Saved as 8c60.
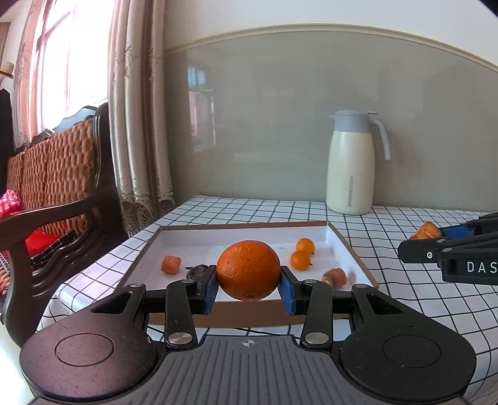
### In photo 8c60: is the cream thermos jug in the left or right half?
right

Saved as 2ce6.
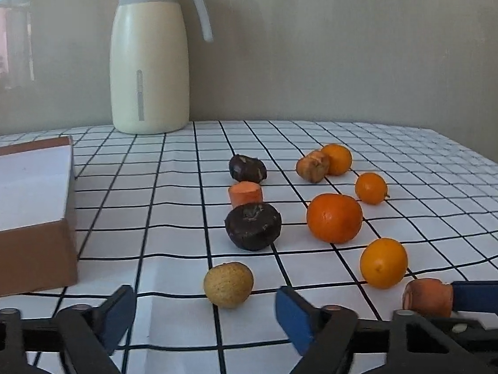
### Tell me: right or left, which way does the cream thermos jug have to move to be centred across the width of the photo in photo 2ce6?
right

